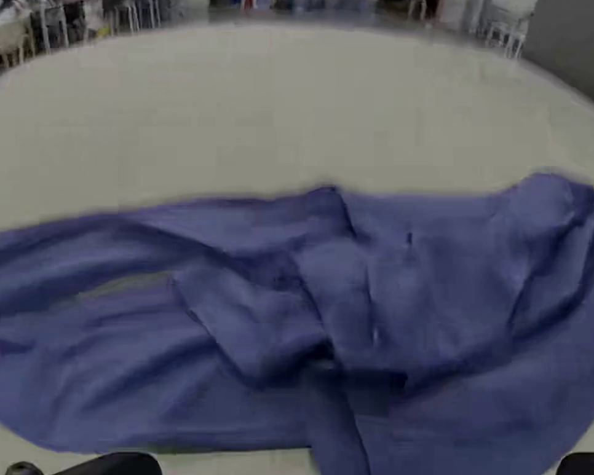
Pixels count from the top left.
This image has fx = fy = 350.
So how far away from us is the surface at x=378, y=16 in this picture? 590.6 centimeters
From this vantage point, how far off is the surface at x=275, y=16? 482.2 centimeters
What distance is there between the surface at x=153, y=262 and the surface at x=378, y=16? 733.4 centimeters
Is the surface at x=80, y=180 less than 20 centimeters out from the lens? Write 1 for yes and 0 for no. 0
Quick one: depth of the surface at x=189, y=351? 17.0 centimeters
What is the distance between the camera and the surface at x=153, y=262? 21.8 centimeters
